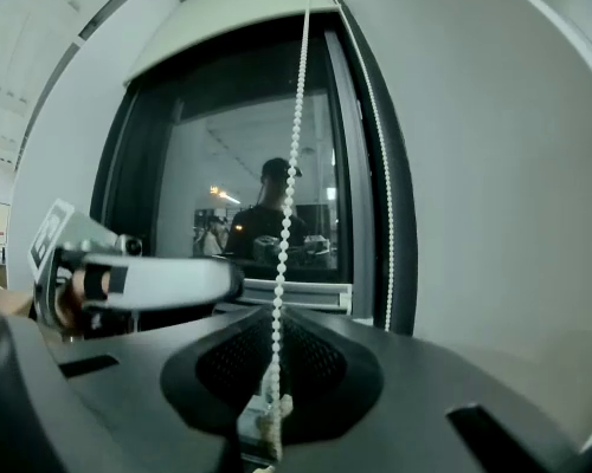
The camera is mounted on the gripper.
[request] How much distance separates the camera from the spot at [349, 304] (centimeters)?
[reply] about 26.8 centimeters
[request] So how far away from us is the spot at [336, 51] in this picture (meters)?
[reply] about 0.283 meters
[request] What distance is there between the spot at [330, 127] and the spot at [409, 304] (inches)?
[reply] about 12.6 inches
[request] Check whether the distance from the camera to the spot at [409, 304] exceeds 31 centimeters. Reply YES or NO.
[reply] NO
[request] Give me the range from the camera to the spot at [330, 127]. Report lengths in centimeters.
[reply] about 30.2 centimeters
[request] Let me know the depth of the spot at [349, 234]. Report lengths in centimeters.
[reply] about 28.6 centimeters
